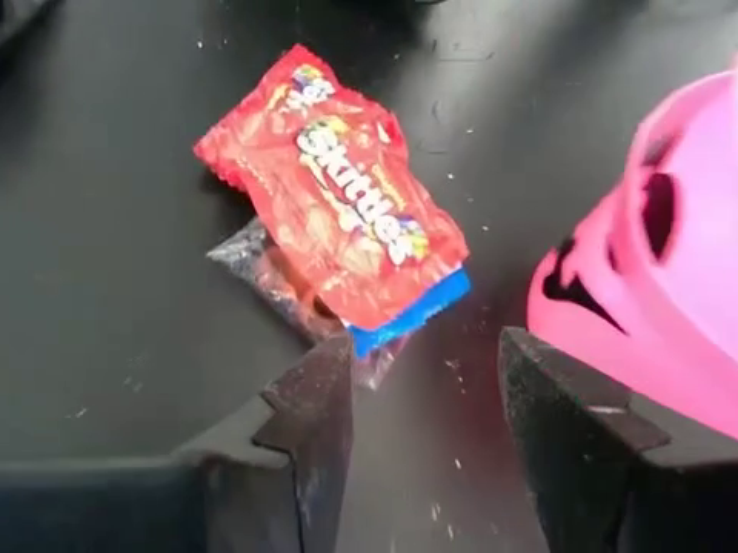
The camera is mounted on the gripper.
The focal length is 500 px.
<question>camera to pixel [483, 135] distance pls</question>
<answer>About 0.258 m.</answer>
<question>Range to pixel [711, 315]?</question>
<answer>That's 0.126 m.</answer>
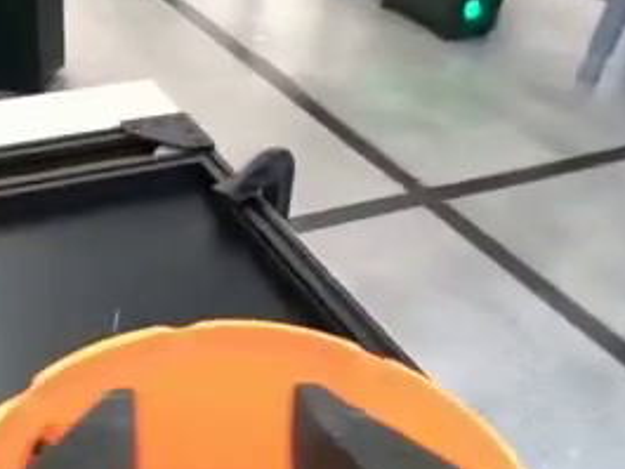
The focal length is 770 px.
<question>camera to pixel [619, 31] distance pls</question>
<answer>About 3.192 m.</answer>
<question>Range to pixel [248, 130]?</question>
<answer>That's 2.475 m.</answer>
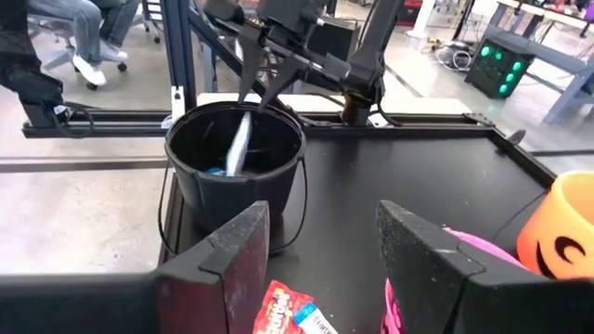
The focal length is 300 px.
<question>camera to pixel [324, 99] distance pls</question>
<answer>About 0.774 m.</answer>
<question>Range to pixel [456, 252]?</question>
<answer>That's 0.068 m.</answer>
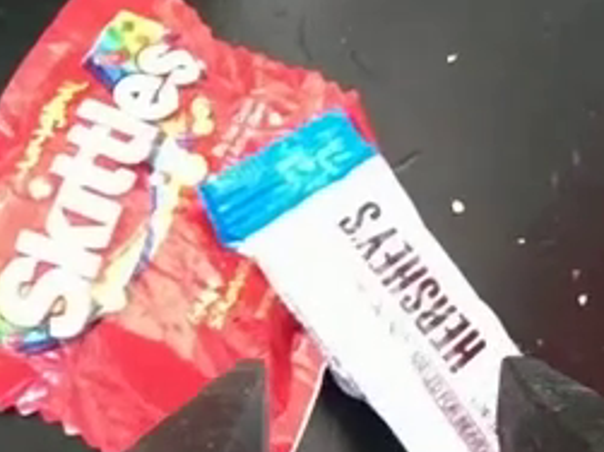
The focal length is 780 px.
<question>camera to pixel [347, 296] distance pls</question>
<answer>About 0.126 m.</answer>
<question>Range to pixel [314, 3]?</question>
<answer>That's 0.163 m.</answer>
